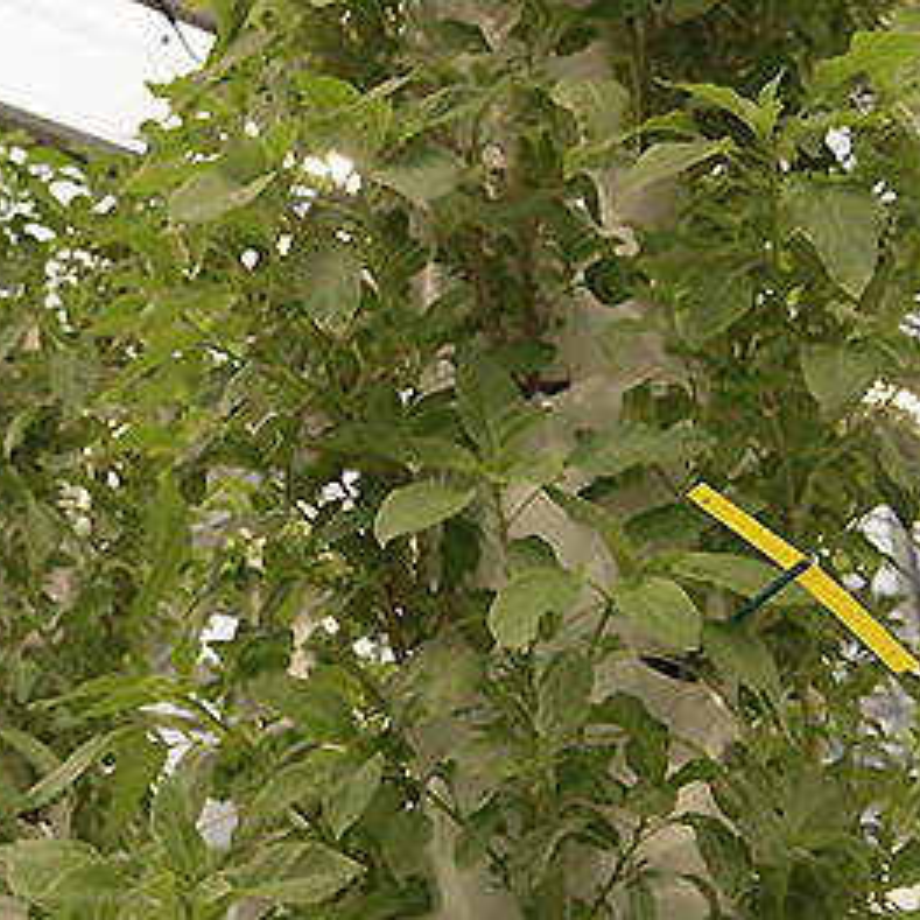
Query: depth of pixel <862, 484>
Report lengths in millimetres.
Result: 1342 mm.
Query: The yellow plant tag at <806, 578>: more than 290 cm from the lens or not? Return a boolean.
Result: False
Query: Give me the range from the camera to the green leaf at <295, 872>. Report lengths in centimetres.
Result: 119.1 cm.
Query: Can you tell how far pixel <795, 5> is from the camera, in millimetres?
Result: 1374 mm.
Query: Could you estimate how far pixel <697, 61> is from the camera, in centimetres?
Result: 143.5 cm.
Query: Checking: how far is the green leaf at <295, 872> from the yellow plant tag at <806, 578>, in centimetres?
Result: 30.4 cm.
